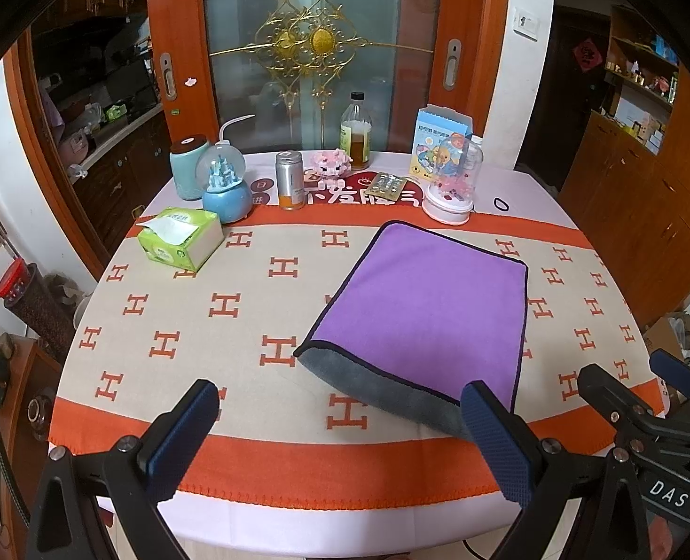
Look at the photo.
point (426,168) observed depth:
0.665m
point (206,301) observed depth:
0.407m
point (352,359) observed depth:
0.344m
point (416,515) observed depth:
0.227m
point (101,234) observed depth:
1.098m
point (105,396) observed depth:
0.284m
